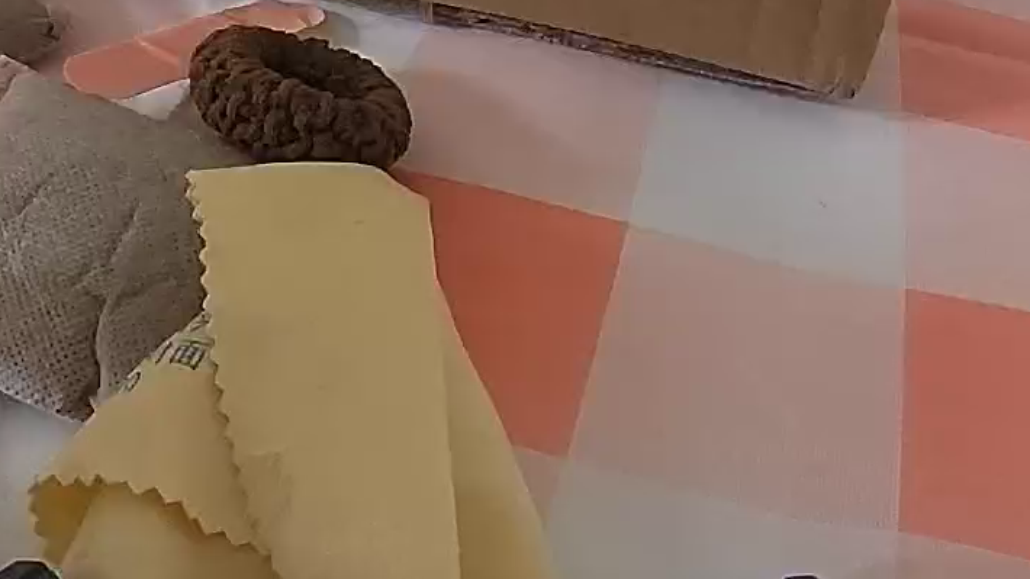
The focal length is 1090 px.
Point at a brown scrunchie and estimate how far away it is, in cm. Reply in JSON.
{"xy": [299, 96], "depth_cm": 19.0}
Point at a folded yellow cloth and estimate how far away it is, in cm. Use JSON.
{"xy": [314, 441], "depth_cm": 15.1}
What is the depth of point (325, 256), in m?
0.168
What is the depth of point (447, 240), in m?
0.203
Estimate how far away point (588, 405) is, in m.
0.180
